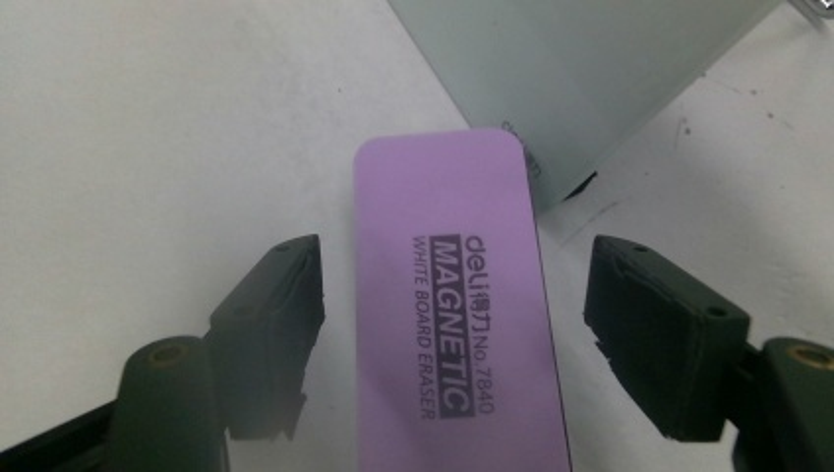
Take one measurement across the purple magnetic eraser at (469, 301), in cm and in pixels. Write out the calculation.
Physical size ~ 4.8 cm
Opposite edges: (358, 303), (545, 300)
Apparent size = sqrt((545 - 358)**2 + (303 - 300)**2) = 187 px
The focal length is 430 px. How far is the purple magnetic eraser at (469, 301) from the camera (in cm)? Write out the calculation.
Distance from the camera = focal length * physical size / apparent size = 430 * 4.8 / 187 = 11.0 cm
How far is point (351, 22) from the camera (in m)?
0.175
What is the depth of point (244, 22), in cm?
17.8
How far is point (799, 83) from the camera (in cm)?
16.0
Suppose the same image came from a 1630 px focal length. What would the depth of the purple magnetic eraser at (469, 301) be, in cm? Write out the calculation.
Distance from the camera = focal length * physical size / apparent size = 1630 * 4.8 / 187 = 41.8 cm
